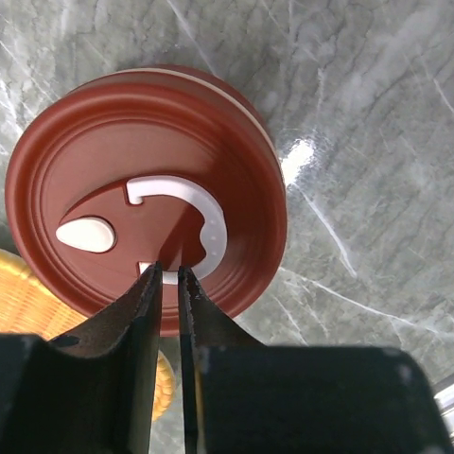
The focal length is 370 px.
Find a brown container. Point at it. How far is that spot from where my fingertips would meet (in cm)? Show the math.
Where the fingertips would meet: at (170, 273), depth: about 14.9 cm
Brown container: at (160, 123), depth: about 12.7 cm
Forward = object depth - fingertip depth = 12.7 - 14.9 = -2.2 cm
Right of the fingertips: about -0.3 cm
Down from the fingertips: about -5.4 cm
Total distance = sqrt(forward^2 + right^2 + down^2) = sqrt((-2.2)^2 + (-0.3)^2 + (-5.4)^2) = 5.8 cm
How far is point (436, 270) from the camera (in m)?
0.210
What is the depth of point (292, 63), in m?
0.170
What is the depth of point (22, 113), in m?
0.203
